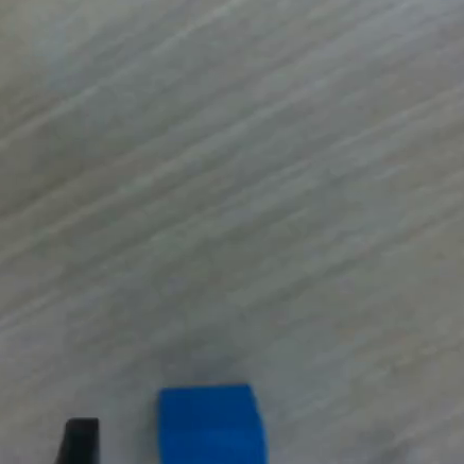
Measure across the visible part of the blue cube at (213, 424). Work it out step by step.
Physical span ≈ 2.5 cm
Edge pixels: (157, 424), (262, 424)
Span in pixels = 262 - 157 = 105 px
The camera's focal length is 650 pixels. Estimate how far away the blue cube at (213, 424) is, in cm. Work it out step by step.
Distance from the camera = focal length × physical span / span in pixels = 650 × 2.5 / 105 = 15.5 cm
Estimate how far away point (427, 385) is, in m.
0.18
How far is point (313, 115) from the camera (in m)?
0.17
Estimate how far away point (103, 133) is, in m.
0.17
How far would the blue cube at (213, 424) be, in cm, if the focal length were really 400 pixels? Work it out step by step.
Distance from the camera = focal length × physical span / span in pixels = 400 × 2.5 / 105 = 9.5 cm
